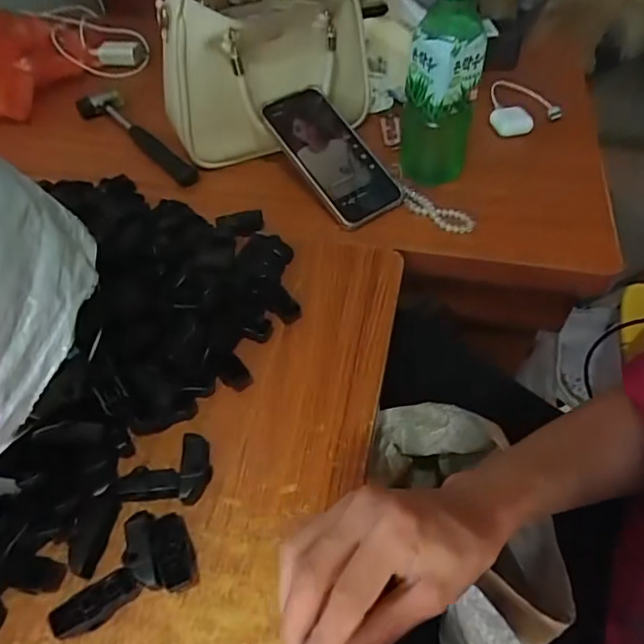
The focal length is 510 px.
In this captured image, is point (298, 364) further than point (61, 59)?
No

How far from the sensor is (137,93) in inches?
27.80

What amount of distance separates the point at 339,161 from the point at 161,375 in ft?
0.94

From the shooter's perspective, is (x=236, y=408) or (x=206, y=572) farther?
(x=236, y=408)

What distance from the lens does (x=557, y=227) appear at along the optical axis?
21.13 inches

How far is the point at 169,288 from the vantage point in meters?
0.41

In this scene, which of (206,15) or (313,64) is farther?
(313,64)

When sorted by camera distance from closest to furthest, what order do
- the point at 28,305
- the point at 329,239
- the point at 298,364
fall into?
1. the point at 28,305
2. the point at 298,364
3. the point at 329,239

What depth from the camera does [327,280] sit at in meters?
0.47

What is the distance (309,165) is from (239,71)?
113mm

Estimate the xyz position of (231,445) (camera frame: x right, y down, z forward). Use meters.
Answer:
(-0.067, 0.091, 0.378)

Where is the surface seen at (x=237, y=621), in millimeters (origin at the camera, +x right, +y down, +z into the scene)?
(-51, 180, 307)

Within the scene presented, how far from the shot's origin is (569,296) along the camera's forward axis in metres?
0.53

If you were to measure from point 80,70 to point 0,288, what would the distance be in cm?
59.3

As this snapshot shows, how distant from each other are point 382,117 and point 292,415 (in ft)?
1.41

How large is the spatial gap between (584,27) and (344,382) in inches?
47.38

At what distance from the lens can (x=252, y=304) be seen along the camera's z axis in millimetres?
441

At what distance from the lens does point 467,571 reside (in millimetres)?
251

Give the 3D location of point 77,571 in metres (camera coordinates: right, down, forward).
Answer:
(-0.151, 0.154, 0.317)

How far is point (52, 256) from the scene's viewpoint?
1.064 ft

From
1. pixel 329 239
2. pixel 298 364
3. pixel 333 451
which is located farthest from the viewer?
pixel 329 239

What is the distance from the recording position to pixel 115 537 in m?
0.34

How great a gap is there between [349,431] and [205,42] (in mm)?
376
